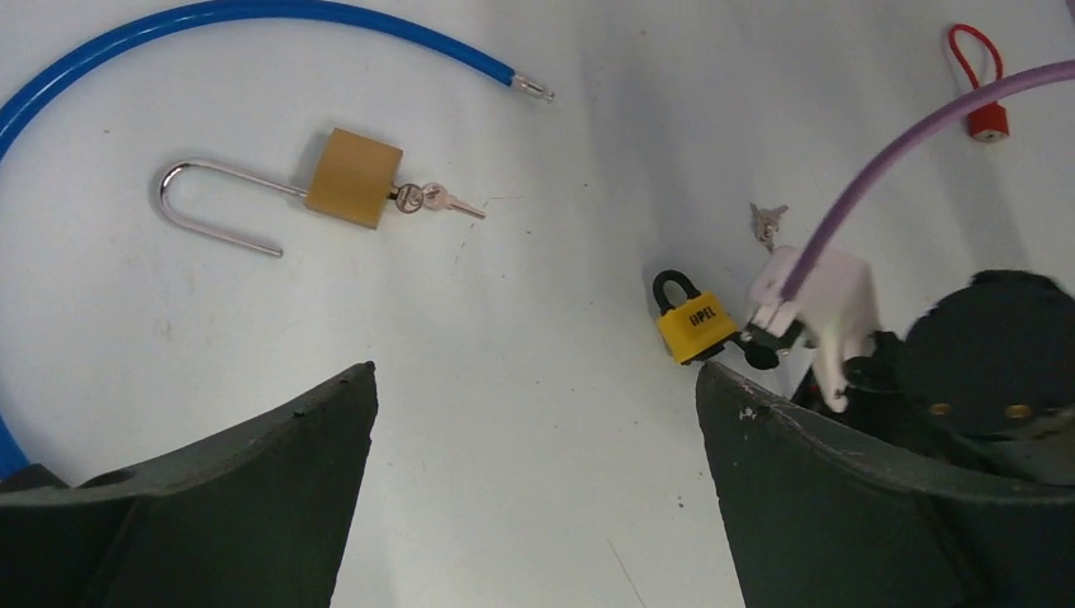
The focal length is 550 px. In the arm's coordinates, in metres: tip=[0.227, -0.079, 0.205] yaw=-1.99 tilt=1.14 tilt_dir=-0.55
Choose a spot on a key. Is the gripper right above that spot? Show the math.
Key: pixel (437, 202)
Spot straight below the gripper: (455, 413)
Error right in the image ≈ -0.016 m
Error up in the image ≈ 0.139 m
Image right, in the arm's axes = (cos(yaw), sin(yaw)) = (cos(-1.99), sin(-1.99)) = (-0.407, -0.913)
Image up, in the arm's axes = (-sin(yaw), cos(yaw)) = (0.913, -0.407)
Move = error right * image right + error up * image up = -0.016 * (-0.407, -0.913) + 0.139 * (0.913, -0.407) = (0.133, -0.042) m
New position = tip + move = (0.227, -0.079) + (0.133, -0.042) = (0.360, -0.121) m
Length of the move = sqrt(0.133^2 + (-0.042)^2) = 0.139 m
Lined up (within 0.02 m)? 0.139 >= 0.02, so no
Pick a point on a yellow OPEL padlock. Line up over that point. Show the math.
Yellow OPEL padlock: pixel (696, 326)
Spot straight below the gripper: (455, 413)
Error right in the image ≈ 0.158 m
Error up in the image ≈ 0.058 m
Image right, in the arm's axes = (cos(yaw), sin(yaw)) = (cos(-1.99), sin(-1.99)) = (-0.407, -0.913)
Image up, in the arm's axes = (-sin(yaw), cos(yaw)) = (0.913, -0.407)
Move = error right * image right + error up * image up = 0.158 * (-0.407, -0.913) + 0.058 * (0.913, -0.407) = (-0.011, -0.168) m
New position = tip + move = (0.227, -0.079) + (-0.011, -0.168) = (0.216, -0.247) m
Length of the move = sqrt((-0.011)^2 + (-0.168)^2) = 0.168 m
Lined up to begin with (within 0.02 m)? 0.168 >= 0.02, so no
